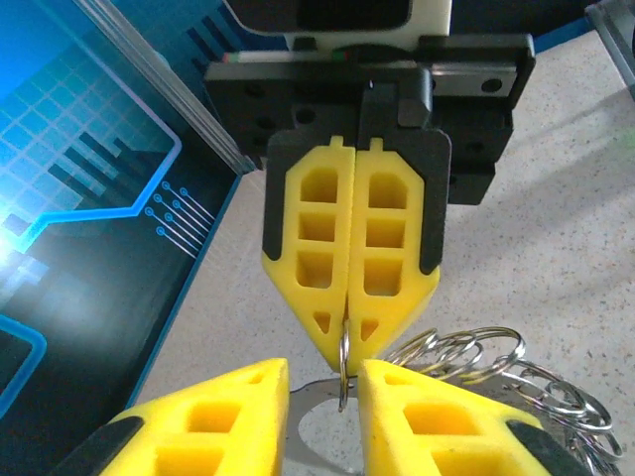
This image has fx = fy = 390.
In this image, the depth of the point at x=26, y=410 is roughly 524 mm.
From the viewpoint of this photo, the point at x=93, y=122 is 689 mm away.
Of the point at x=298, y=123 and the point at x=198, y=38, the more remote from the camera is the point at x=198, y=38.
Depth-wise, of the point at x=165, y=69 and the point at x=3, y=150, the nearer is the point at x=3, y=150.
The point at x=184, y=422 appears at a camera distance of 67 mm.
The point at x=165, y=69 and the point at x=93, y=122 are 198 mm apart.
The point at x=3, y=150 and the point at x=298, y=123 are 648 mm apart.
